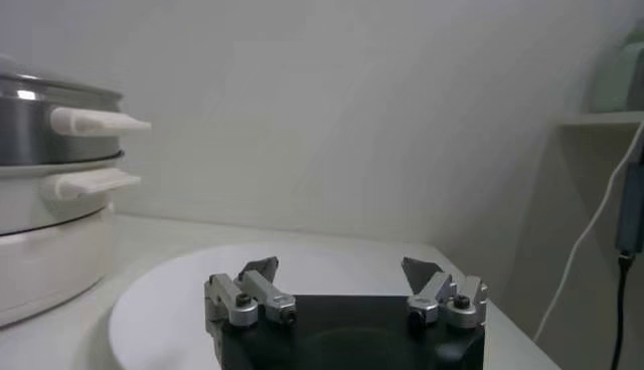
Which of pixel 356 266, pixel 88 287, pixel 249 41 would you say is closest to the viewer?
pixel 88 287

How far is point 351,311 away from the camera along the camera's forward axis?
0.503ft

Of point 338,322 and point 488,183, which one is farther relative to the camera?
point 488,183

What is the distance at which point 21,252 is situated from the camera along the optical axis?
0.941ft

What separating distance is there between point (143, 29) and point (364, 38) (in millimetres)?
396

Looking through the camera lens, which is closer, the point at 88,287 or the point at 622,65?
the point at 88,287

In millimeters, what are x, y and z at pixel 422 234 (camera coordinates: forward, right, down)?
(676, 198, 99)

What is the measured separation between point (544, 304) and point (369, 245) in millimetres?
435

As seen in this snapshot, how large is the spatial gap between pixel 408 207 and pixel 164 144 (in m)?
0.487

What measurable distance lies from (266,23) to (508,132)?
50.4cm

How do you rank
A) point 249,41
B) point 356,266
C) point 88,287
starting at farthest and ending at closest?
point 249,41
point 356,266
point 88,287

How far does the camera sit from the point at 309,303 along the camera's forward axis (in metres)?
0.160

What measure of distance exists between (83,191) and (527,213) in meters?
0.745

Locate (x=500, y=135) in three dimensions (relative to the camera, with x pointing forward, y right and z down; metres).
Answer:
(0.642, 0.343, -0.100)

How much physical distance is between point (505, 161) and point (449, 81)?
19.7cm

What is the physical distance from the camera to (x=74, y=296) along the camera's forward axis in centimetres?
34.3

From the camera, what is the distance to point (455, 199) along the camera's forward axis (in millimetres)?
664

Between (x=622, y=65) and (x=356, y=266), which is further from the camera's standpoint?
(x=622, y=65)

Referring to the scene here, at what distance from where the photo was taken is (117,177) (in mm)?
335

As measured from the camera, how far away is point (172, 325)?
30.3cm

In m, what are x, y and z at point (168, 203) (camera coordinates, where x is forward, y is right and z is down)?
(0.641, -0.307, 0.033)

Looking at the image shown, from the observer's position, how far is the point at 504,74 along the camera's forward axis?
24.42 inches

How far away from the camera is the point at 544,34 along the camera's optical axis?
609 mm
